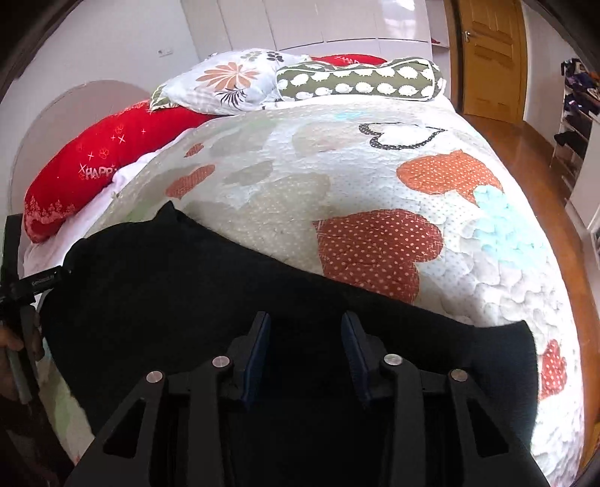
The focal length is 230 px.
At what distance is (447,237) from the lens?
14.3 centimetres

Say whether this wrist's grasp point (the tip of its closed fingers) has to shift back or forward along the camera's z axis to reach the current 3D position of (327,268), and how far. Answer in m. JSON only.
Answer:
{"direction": "forward", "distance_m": 0.022}

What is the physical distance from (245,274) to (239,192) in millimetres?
129

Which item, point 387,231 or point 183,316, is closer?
point 183,316

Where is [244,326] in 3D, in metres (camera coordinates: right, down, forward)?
(-0.036, 0.040, 0.128)

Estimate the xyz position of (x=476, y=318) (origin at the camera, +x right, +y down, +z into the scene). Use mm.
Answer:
(102, 37, 108)

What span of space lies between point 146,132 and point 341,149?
66.8cm

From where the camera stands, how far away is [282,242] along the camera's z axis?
17.7 centimetres

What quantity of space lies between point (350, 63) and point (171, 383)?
3.726ft

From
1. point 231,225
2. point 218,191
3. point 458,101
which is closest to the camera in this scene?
point 231,225

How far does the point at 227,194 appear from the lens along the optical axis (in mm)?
247

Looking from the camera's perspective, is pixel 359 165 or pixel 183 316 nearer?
pixel 183 316

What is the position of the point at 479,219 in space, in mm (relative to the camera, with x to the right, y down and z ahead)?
(138, -31, 144)

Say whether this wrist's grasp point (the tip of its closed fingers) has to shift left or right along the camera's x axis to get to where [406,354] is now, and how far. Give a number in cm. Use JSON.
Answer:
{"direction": "right", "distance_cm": 4.9}

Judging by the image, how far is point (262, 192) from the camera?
22.9 centimetres

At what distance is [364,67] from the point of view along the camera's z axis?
38.9 centimetres

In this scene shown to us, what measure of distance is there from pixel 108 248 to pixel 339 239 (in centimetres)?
24.7

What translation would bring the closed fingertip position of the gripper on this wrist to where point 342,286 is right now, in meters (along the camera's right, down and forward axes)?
(0.019, -0.020, 0.000)

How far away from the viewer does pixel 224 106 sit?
50.1 cm

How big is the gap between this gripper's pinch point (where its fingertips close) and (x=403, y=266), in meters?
0.069

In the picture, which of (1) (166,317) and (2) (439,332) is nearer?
(2) (439,332)

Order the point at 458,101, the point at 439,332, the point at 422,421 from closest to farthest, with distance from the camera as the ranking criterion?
the point at 422,421 → the point at 439,332 → the point at 458,101

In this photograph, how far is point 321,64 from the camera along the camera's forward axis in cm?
45.2

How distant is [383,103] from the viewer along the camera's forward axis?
0.379m

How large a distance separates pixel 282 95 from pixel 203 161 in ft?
1.023

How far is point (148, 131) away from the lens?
0.523 meters

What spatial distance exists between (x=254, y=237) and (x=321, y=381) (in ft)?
0.418
